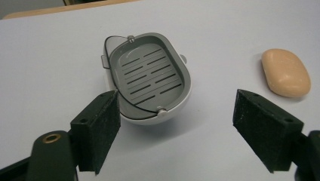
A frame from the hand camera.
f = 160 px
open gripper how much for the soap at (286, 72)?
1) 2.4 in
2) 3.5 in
1
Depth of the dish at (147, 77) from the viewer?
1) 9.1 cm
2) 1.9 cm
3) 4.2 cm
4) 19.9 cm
4
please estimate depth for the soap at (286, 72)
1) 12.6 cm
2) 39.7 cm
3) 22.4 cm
3
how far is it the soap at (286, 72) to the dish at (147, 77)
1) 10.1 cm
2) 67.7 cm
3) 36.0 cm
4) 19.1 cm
4
